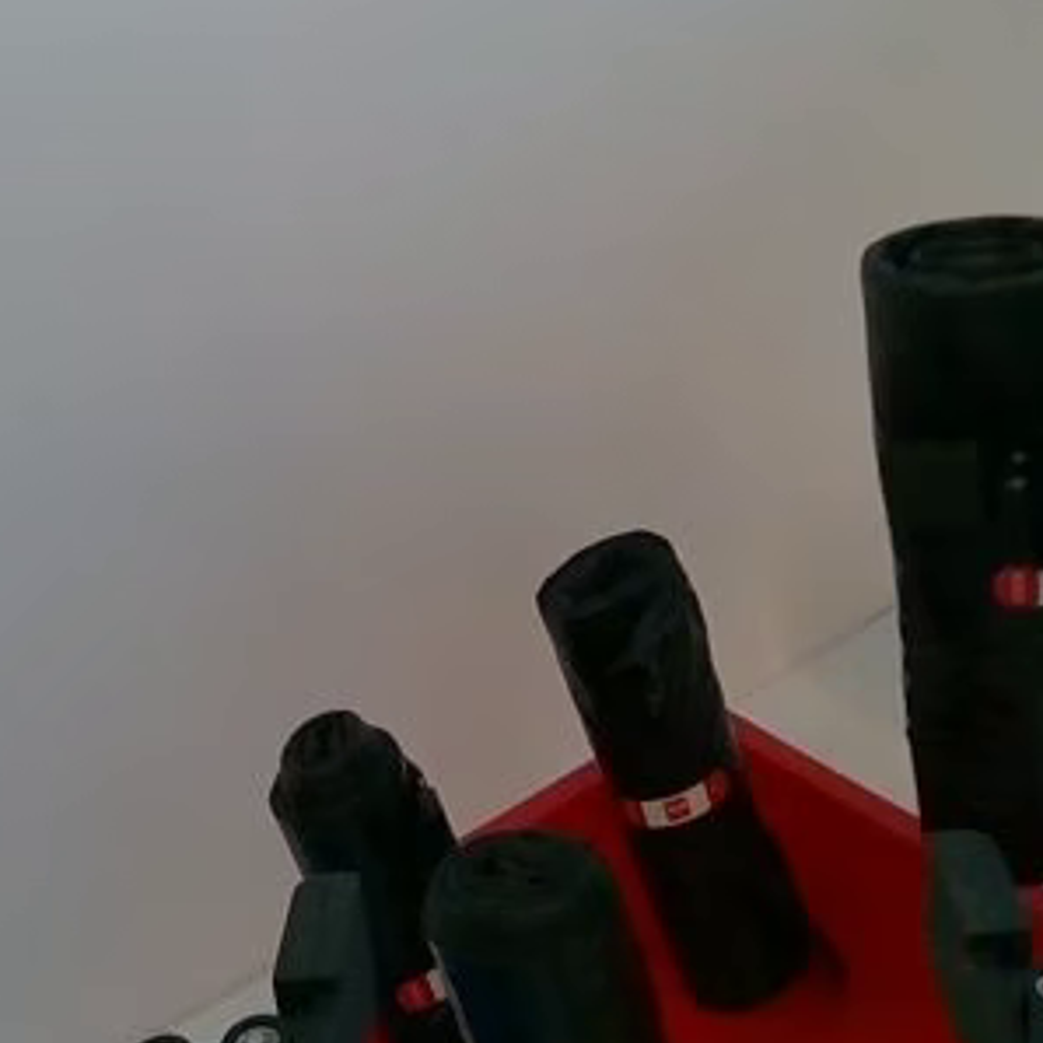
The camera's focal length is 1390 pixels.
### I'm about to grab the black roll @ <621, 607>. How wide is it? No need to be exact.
roughly 4 centimeters

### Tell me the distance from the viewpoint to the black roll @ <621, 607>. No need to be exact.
39 centimeters from the camera.

